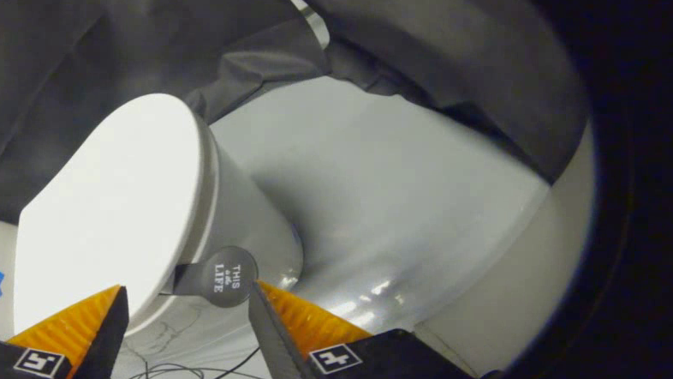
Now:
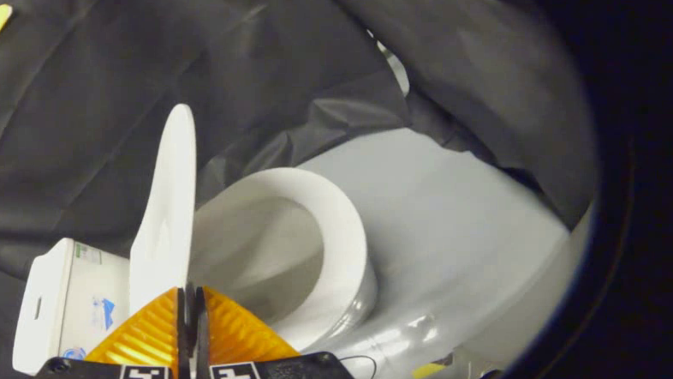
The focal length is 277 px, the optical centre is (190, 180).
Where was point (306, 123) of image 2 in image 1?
[218, 78]
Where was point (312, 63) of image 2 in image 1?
[214, 16]
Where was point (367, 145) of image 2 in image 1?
[283, 98]
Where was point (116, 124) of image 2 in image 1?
[18, 95]
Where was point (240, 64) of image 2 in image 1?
[139, 24]
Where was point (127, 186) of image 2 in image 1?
[37, 159]
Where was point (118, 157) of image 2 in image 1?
[24, 129]
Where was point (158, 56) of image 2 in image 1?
[56, 23]
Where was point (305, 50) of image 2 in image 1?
[206, 3]
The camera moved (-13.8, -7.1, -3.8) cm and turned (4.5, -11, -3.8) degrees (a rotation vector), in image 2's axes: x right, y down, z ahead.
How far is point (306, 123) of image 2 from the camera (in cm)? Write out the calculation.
Same point in image 1: (218, 78)
Lens distortion: too large to triangulate
Depth by eye ~ 92.8 cm
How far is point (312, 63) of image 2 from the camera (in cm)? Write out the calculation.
Same point in image 1: (214, 16)
Lens distortion: too large to triangulate
Depth by eye ~ 70.9 cm
